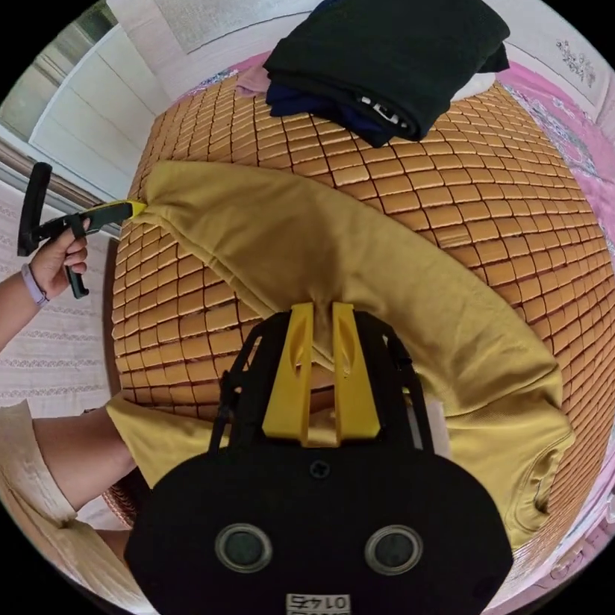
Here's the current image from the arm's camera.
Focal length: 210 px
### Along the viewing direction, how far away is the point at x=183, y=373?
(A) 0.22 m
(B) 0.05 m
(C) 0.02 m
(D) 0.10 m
A

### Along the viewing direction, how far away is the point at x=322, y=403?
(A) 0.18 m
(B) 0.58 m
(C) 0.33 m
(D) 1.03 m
A

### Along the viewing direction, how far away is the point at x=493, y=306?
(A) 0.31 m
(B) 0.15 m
B

